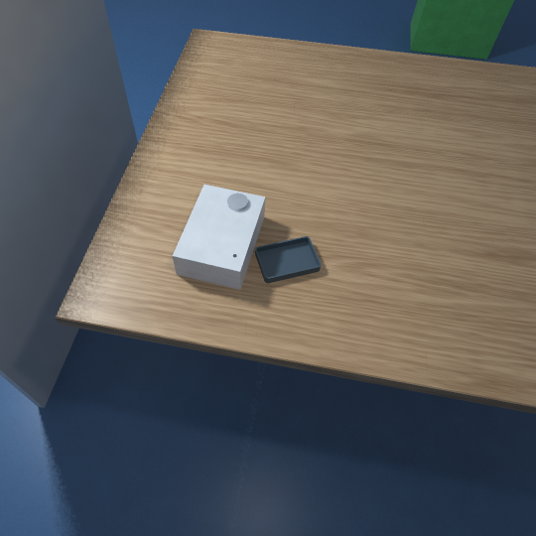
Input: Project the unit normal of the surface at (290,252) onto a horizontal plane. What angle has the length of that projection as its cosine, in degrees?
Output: 90
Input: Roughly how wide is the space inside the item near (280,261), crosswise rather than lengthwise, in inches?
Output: 3
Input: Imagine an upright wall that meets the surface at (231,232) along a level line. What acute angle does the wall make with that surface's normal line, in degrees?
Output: 0
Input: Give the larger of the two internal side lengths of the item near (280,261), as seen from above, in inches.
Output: 4
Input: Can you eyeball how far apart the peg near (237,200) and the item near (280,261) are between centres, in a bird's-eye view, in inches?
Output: 5
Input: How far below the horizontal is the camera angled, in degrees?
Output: 56
